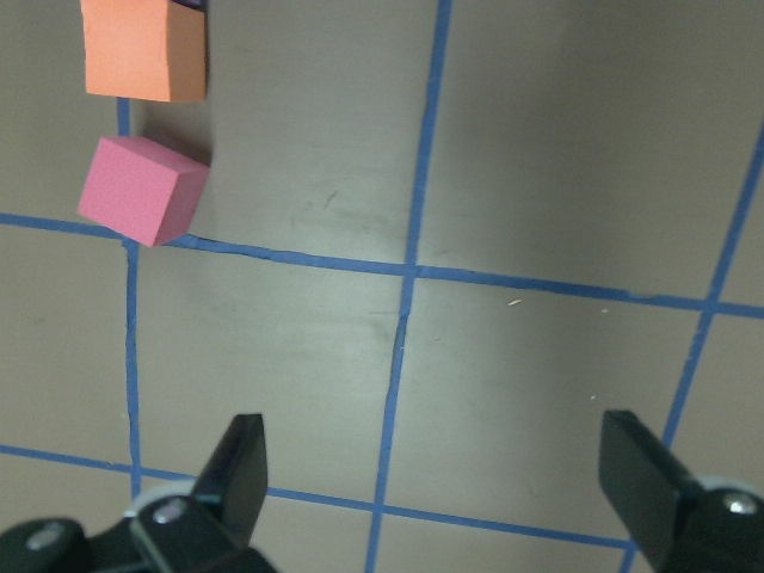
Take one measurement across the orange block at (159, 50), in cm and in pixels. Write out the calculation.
Real size: about 7.7 cm
Endpoints: (86, 50), (204, 50)
Size in the image = 204 - 86 = 118 px
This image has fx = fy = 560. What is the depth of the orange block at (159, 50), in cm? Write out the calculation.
Distance from the camera = focal length * real size / size in the image = 560 * 7.7 / 118 = 36.5 cm
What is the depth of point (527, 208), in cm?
42.8
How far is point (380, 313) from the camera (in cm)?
46.7
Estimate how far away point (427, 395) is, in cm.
48.8
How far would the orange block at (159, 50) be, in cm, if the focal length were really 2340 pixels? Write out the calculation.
Distance from the camera = focal length * real size / size in the image = 2340 * 7.7 / 118 = 152.7 cm
